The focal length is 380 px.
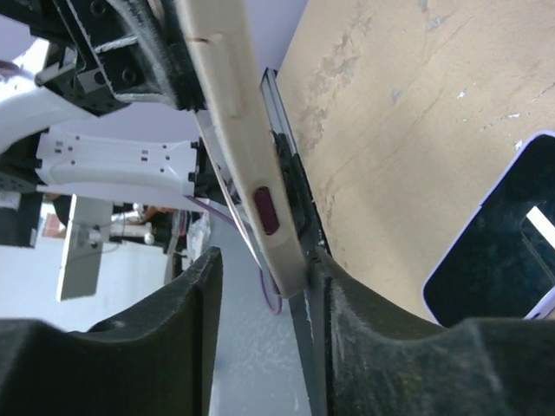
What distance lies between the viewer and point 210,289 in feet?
0.35

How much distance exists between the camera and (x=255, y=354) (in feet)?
2.01

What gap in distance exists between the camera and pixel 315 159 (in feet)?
1.73

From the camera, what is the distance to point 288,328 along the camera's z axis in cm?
51.6

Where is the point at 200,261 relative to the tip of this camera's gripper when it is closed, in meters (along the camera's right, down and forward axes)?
(-0.020, 0.000, -0.026)

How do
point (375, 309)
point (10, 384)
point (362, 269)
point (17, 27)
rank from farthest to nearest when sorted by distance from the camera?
point (17, 27)
point (362, 269)
point (375, 309)
point (10, 384)

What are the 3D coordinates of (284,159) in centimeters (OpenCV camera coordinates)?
(1.0, -7.7, 59.9)

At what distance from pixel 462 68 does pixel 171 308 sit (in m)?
0.32

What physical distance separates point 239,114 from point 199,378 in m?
0.07

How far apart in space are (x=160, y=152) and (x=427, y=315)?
0.37 meters

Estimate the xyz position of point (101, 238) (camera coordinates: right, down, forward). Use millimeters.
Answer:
(-639, 112, 1343)

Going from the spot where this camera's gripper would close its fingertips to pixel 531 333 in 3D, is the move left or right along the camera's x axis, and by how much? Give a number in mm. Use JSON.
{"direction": "right", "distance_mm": 28}

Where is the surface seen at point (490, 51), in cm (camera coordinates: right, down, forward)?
(16.0, -11.8, 28.6)

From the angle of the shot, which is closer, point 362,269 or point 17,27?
point 362,269

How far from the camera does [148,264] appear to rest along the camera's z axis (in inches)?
118.30

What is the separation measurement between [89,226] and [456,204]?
4.199 ft

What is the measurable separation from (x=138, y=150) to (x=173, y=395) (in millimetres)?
465

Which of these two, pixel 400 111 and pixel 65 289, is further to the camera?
pixel 65 289

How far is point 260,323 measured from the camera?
2.001ft

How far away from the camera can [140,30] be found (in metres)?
0.13

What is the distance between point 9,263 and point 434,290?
10.335ft

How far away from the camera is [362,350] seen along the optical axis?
0.200ft

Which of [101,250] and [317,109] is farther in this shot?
[101,250]

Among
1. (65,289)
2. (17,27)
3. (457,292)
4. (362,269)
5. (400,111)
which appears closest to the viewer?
(457,292)

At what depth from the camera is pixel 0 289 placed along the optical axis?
100.89 inches

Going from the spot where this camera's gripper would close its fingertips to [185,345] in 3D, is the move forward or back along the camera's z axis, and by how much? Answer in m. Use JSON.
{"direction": "back", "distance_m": 0.072}

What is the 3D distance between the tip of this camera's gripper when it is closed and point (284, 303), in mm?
408
